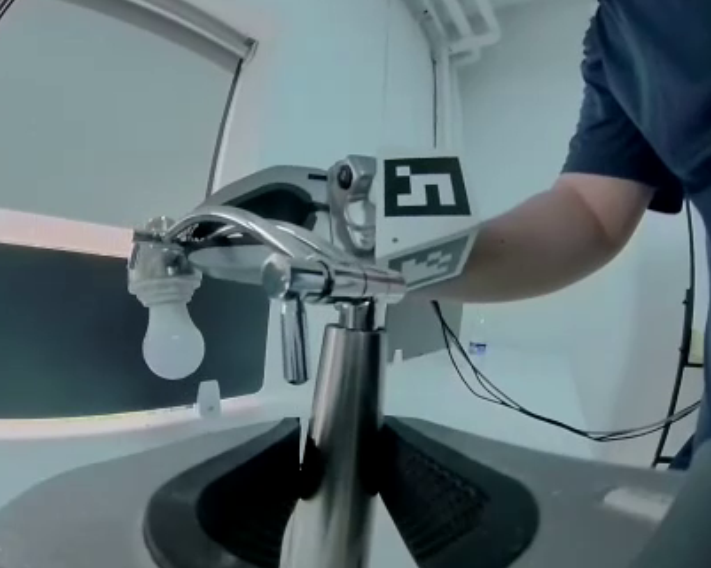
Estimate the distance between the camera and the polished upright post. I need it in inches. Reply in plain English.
Roughly 3.6 in from the viewpoint.
